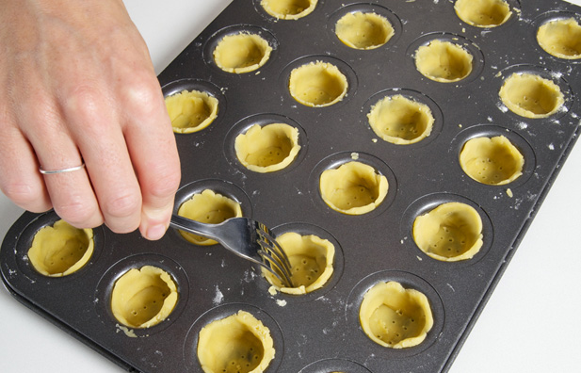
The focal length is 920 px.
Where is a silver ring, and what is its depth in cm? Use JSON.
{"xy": [61, 170], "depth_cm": 39.9}
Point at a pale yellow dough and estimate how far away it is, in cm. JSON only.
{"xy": [395, 316], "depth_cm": 52.0}
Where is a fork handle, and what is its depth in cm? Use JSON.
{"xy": [194, 227], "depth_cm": 48.7}
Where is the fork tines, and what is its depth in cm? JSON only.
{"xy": [274, 256], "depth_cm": 50.0}
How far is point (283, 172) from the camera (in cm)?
55.3
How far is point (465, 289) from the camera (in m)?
0.499
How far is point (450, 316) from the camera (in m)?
0.490
